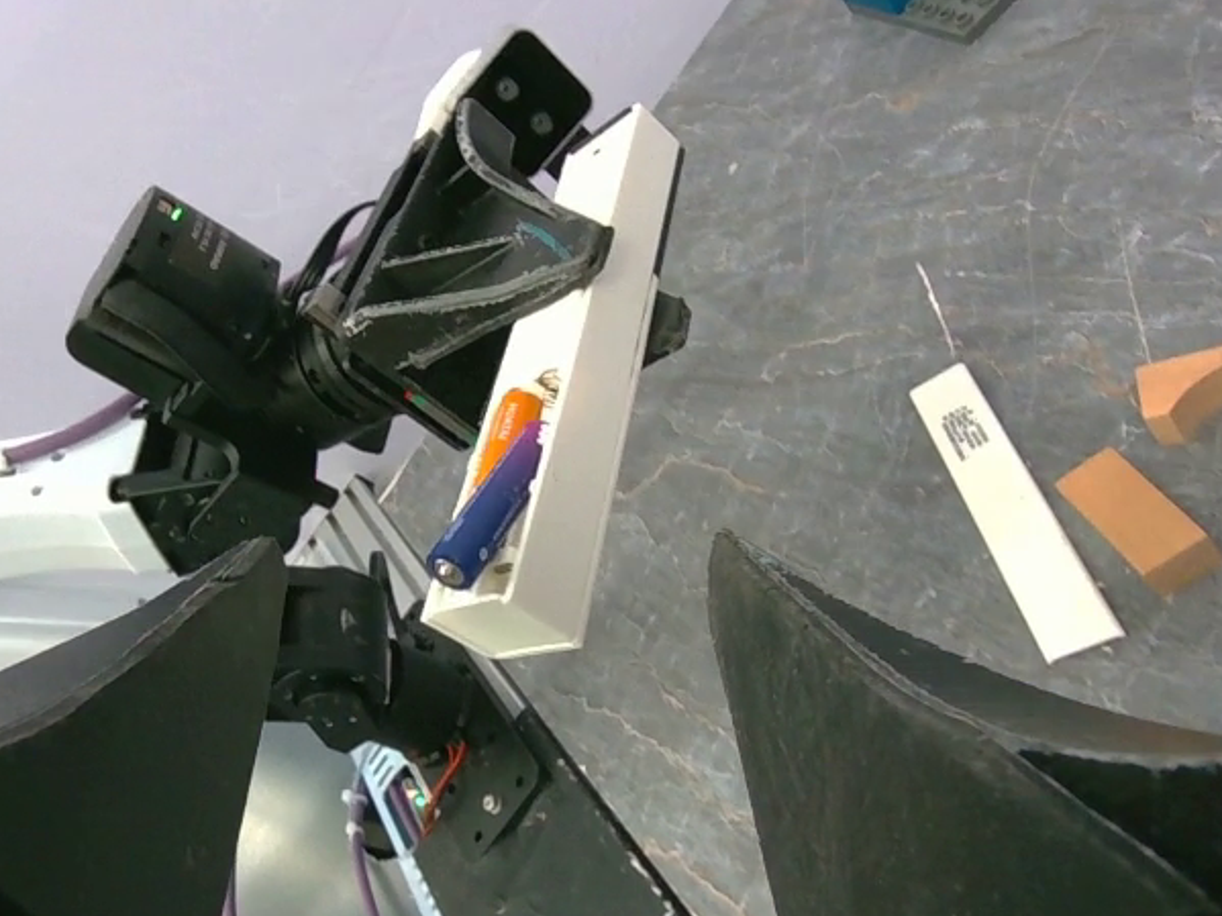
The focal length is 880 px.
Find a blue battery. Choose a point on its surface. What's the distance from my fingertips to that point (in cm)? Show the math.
Where the fingertips would meet: pixel (493, 557), depth ≈ 14.9 cm
Blue battery: pixel (460, 555), depth ≈ 17.5 cm
Forward = object depth − fingertip depth = 17.5 − 14.9 = 2.6 cm
Right of the fingertips ≈ -0.7 cm
Down from the fingertips ≈ 0.3 cm
Straight-line distance = √(forward² + right² + down²) = √(2.6² + (-0.7)² + 0.3²) = 2.7 cm
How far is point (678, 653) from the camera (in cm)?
47.4
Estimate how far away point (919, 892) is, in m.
0.07
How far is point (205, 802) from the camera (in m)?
0.11
